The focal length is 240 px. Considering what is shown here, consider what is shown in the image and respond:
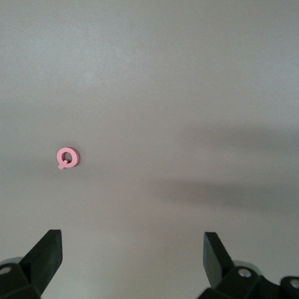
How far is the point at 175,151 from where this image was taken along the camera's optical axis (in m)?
0.350

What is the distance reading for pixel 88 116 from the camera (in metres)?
0.353

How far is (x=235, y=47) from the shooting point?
310 millimetres

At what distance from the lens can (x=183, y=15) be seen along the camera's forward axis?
30.9 centimetres

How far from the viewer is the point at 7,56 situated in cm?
34.7

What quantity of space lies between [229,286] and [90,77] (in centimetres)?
31.2

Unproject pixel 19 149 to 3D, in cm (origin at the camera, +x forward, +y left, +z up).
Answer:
(37.8, 20.5, -0.1)

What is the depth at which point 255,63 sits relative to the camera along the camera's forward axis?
31.2 cm

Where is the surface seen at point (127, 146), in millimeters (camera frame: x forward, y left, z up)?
(356, 33, 4)

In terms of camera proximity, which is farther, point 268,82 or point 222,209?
point 222,209

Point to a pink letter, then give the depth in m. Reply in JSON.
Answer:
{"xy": [67, 159], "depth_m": 0.371}

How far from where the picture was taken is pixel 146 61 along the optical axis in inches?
12.87

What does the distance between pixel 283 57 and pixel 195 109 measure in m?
0.126

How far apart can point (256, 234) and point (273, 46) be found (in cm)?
26.7

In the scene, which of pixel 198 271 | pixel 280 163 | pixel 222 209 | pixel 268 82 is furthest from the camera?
pixel 198 271

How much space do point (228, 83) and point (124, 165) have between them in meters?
0.186

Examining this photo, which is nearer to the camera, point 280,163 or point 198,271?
point 280,163

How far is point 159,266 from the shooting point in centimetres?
39.6
